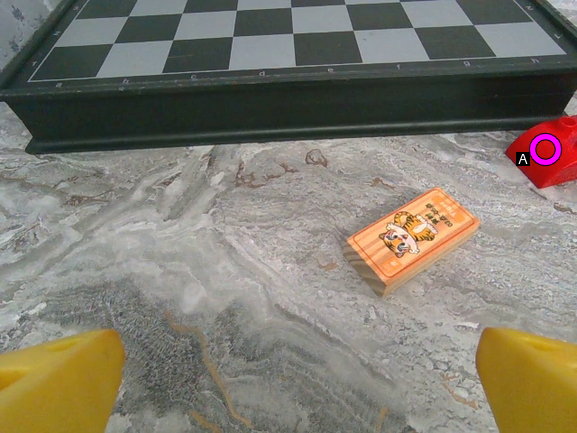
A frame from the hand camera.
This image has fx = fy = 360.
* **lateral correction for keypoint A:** 13.9cm right
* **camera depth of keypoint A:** 19.7cm
